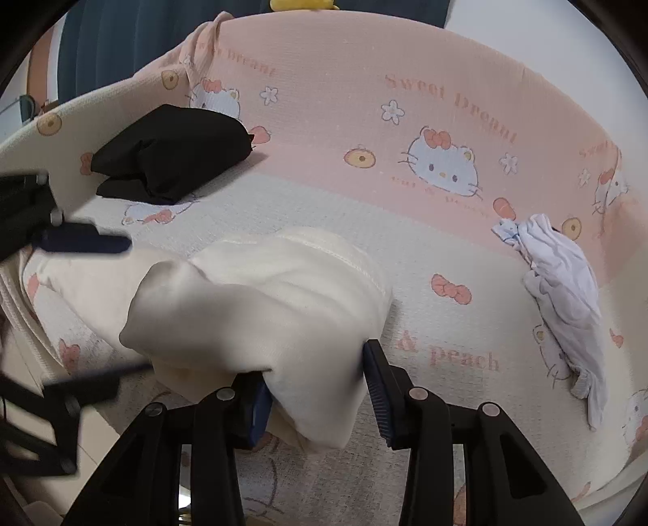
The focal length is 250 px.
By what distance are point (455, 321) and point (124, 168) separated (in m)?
0.527

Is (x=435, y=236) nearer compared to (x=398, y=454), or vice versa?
(x=398, y=454)

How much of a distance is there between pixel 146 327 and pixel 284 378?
7.0cm

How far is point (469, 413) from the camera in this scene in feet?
0.218

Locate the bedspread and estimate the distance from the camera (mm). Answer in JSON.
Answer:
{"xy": [405, 251], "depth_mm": 310}

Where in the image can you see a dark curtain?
(122, 41)

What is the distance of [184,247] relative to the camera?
287 millimetres

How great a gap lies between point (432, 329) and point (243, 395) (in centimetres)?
20.6

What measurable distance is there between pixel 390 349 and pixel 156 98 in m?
0.594

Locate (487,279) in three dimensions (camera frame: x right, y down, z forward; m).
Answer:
(0.224, 0.005, 0.291)

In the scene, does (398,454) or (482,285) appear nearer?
(398,454)

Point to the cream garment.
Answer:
(267, 308)

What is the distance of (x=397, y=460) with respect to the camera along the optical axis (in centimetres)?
14.6

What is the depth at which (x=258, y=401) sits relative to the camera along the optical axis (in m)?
0.082

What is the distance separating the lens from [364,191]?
1.331 ft

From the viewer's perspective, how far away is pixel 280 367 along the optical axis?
0.096 meters

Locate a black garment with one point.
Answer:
(174, 162)

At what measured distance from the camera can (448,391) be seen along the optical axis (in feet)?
0.617

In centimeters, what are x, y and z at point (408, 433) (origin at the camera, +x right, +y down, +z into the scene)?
(2.6, 4.9, 6.3)

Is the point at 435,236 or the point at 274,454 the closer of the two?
the point at 274,454

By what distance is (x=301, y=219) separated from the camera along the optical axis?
33.6 cm
